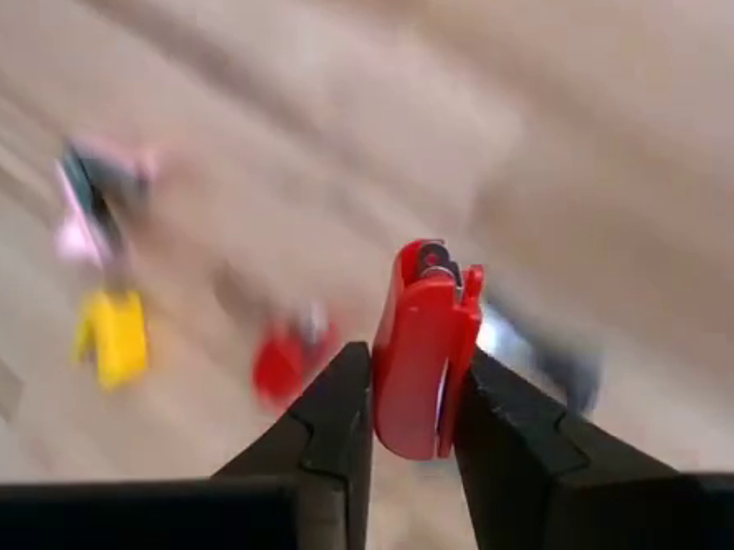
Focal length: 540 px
> The spot at <356, 195> and the spot at <610, 38>: which of them is farther from the lens?
The spot at <356, 195>
> The spot at <485, 468> and the spot at <733, 420>: which of them is farther from the lens?
The spot at <733, 420>
> The spot at <612, 317> and the spot at <204, 132>: which of them is farther from the lens?
The spot at <204, 132>
